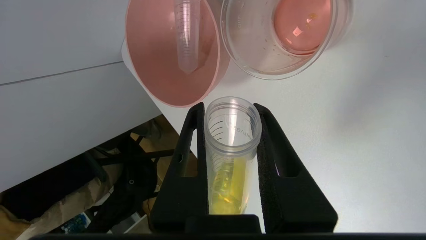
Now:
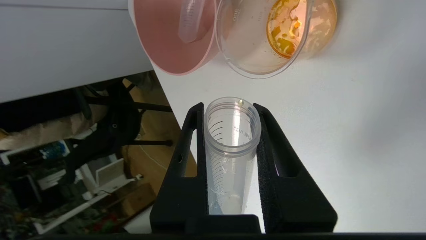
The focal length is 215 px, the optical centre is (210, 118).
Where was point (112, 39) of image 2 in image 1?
[113, 94]
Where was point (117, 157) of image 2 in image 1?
[140, 215]
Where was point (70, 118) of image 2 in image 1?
[87, 186]
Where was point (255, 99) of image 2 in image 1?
[279, 111]
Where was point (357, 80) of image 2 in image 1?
[398, 54]
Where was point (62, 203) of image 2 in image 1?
out of view
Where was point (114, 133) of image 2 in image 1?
[133, 190]
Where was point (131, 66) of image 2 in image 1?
[136, 117]
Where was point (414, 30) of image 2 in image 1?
out of view
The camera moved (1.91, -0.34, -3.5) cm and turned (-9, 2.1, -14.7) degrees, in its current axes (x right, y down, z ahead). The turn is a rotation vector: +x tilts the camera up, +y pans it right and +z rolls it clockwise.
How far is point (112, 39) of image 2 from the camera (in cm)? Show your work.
Match in image 1: (113, 94)
Lens distortion: small
Corrected for the turn = (113, 94) rotated by (9, -2.1, 14.7) degrees = (114, 32)
Shift in y = 32 - 39 = -7 px, too small to triangulate
Estimated depth ≈ 53.3 cm
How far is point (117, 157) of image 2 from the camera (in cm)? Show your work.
Match in image 1: (140, 215)
Lens distortion: small
Corrected for the turn = (140, 215) rotated by (9, -2.1, 14.7) degrees = (117, 157)
Shift in x = 117 - 117 = 0 px, too small to triangulate
Estimated depth ≈ 232.6 cm
